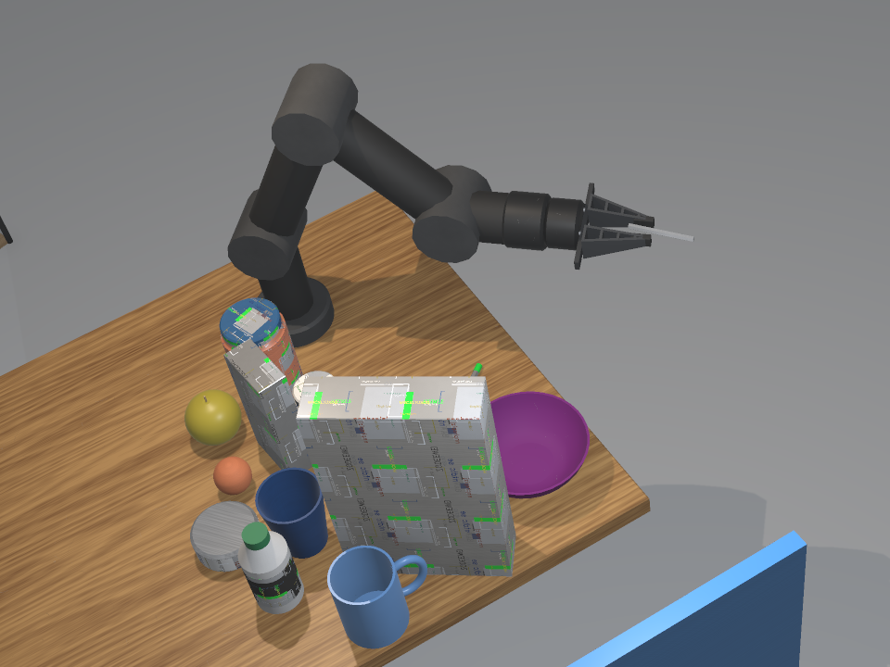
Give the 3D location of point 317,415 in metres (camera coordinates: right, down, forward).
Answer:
(-0.133, 0.085, 1.564)

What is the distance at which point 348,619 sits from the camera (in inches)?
66.13

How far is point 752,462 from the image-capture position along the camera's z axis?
2882 millimetres

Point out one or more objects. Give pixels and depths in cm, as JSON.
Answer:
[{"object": "mug", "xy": [366, 583], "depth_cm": 174.8}]

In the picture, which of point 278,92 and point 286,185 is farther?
point 278,92

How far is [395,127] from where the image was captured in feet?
12.093

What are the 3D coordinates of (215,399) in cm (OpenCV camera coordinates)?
(-29.2, 8.4, 191.3)

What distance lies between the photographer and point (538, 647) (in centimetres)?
268.7

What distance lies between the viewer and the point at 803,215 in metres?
3.293

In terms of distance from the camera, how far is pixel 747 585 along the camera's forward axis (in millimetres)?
1454

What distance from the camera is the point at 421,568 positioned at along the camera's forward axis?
1713 millimetres

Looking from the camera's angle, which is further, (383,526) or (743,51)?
(743,51)

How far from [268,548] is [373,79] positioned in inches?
90.80

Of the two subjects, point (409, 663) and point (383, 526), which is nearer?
point (383, 526)

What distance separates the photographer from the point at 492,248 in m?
3.363

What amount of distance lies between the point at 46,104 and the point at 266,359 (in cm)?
239.7

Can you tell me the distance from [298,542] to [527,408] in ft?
1.090

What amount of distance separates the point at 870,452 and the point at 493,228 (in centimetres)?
133.4
